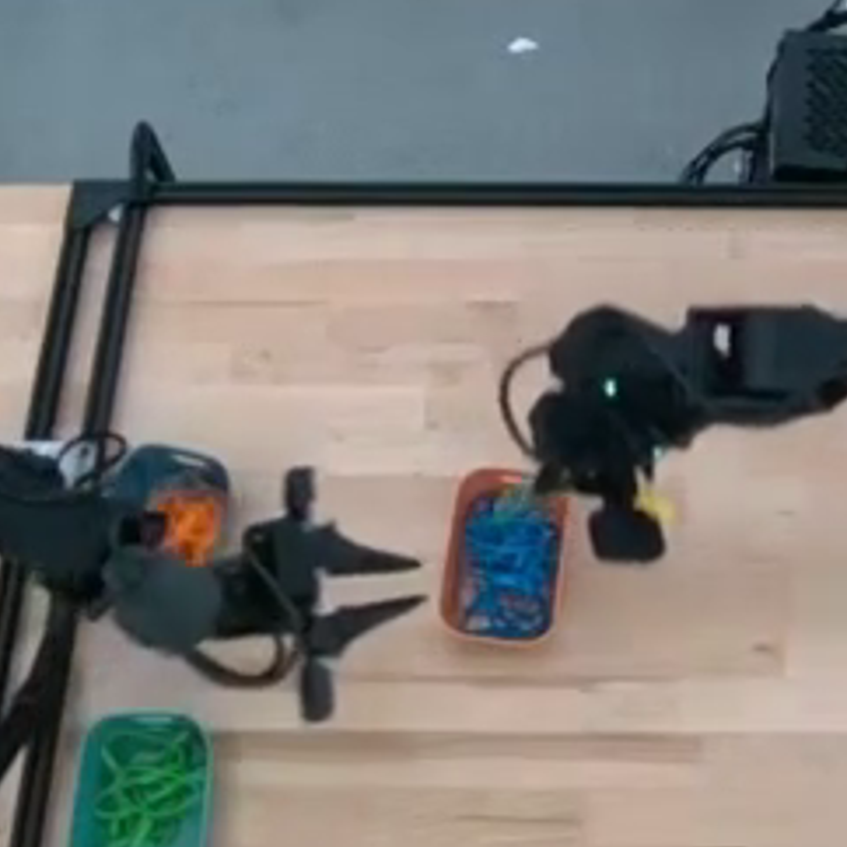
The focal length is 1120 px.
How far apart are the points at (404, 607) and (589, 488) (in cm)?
16.6
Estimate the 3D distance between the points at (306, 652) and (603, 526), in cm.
23.3
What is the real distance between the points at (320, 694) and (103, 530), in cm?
18.9
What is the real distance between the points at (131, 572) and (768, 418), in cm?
42.1
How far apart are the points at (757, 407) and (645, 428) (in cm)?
10.4
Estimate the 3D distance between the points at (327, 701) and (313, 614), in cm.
7.2
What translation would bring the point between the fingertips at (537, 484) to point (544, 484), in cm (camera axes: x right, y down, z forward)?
0.5, -0.2, -1.9
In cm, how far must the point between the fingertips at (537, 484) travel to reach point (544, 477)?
2.0
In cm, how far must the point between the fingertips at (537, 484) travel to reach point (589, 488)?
8.0
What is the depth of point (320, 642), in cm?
79.1
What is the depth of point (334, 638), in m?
0.794
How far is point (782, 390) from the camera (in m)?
0.734
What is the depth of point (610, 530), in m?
0.815
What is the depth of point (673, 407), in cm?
79.1
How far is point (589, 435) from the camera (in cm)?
80.6
